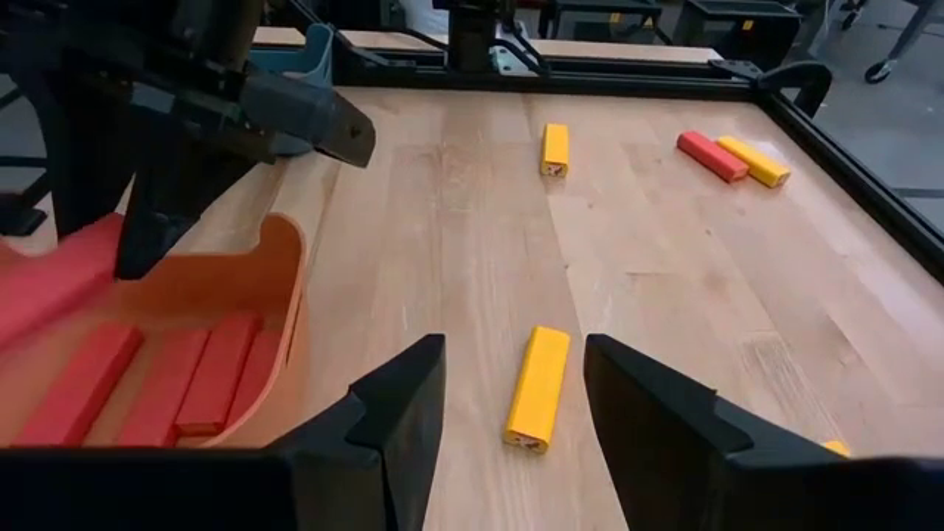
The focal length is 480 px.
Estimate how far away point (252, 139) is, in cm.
19.9
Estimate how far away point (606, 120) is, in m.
0.55
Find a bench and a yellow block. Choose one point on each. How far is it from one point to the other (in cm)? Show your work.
Bench: at (443, 221), depth: about 39.9 cm
Yellow block: at (539, 387), depth: about 27.1 cm
Offset in the image plane: about 12.4 cm
Depth offset = 39.9 - 27.1 = 12.8 cm
Total distance = sqrt(offset in the image plane^2 + depth offset^2) = sqrt(12.4^2 + 12.8^2) = 17.8 cm
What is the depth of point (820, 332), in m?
0.33
